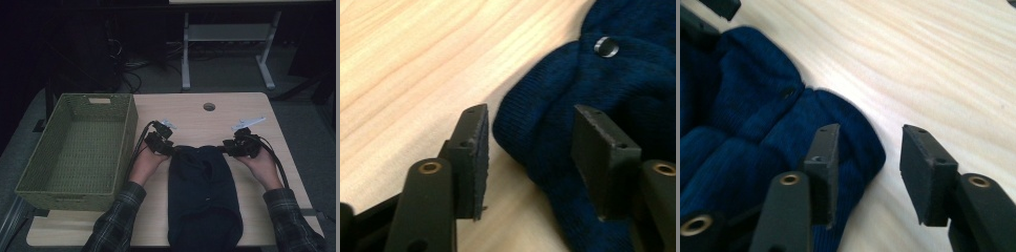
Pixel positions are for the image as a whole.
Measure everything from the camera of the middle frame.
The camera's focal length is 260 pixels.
**How wide is the small metal snap at pixel (606, 46), so I know how far to open the claw? [m]**
0.013 metres.

